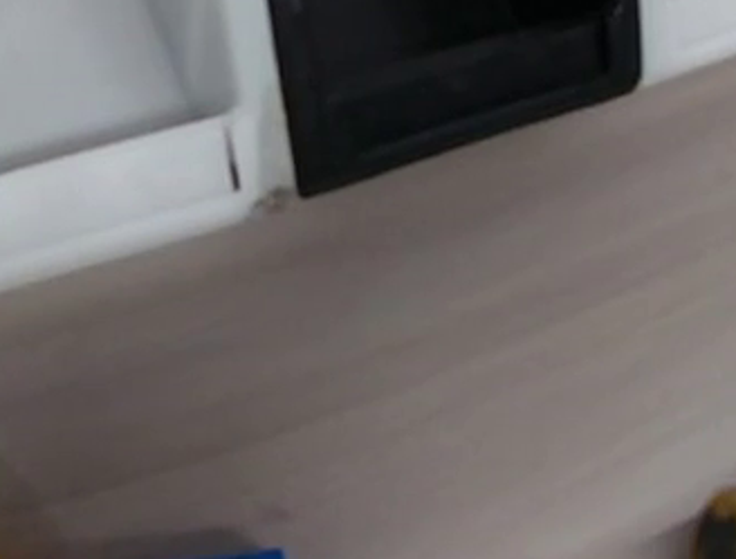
Determine whether the black plastic bin @ column 447, row 72 is located at a distance greater than 0.63 m from the camera.
A) Yes B) No
B) No

Straight-line distance, the point at column 360, row 55 to the black plastic bin @ column 447, row 72?
A) 0.116 m B) 0.057 m C) 0.237 m
B) 0.057 m

how far away is the point at column 458, row 162 from the point at column 364, row 443
A) 0.057 m B) 0.162 m C) 0.034 m D) 0.096 m
D) 0.096 m

Give the 3D distance separating the point at column 16, row 25 and the point at column 270, row 418.
A) 0.072 m B) 0.154 m
B) 0.154 m

what's the gap in depth from the point at column 364, row 443 to the point at column 360, row 55
A) 0.080 m B) 0.050 m
B) 0.050 m

what depth is the point at column 270, row 418 at
A) 0.531 m B) 0.119 m C) 0.251 m
C) 0.251 m

Pick the nearer of the point at column 427, row 48 and the point at column 550, row 436.
A) the point at column 550, row 436 B) the point at column 427, row 48
A) the point at column 550, row 436

